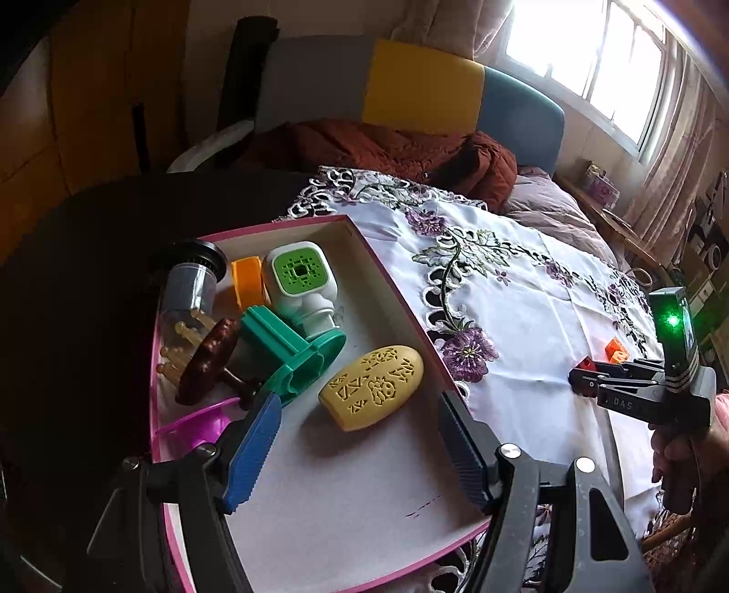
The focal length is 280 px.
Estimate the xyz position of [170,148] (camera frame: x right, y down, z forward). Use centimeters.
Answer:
(-84.3, -76.4, 87.5)

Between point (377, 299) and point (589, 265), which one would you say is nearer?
point (377, 299)

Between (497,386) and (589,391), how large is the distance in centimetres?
12.7

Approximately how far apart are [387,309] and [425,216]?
0.212 meters

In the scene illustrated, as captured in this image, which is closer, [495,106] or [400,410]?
[400,410]

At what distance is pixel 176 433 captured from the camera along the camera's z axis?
12.3 cm

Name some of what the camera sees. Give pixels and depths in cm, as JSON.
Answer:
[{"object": "green stamp", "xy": [292, 354], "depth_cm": 16.2}, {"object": "pink-rimmed box", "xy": [392, 292], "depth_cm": 22.2}, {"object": "rust-coloured jacket", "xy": [387, 151], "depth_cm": 63.8}, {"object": "dark jar", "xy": [192, 283], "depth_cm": 18.3}]

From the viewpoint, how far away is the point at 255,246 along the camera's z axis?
0.860 ft

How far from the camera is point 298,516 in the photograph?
132 mm

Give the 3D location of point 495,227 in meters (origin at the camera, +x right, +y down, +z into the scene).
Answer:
(0.225, -0.149, 0.403)

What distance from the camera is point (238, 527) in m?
0.120

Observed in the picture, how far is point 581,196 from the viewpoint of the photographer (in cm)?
80.4

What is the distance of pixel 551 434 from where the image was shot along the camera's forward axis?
0.608 feet

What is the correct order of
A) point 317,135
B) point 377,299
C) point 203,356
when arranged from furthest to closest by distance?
point 317,135
point 377,299
point 203,356

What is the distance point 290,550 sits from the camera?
116mm

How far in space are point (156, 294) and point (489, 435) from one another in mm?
288

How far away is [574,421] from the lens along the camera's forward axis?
0.197 m

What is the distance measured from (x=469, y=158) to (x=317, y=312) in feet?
2.101
